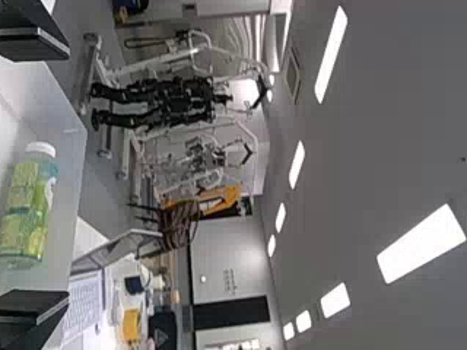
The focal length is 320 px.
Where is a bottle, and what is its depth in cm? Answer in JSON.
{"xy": [22, 235], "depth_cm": 39.6}
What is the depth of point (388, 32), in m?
2.66
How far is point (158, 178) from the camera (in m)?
4.92
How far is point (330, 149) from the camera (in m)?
4.04
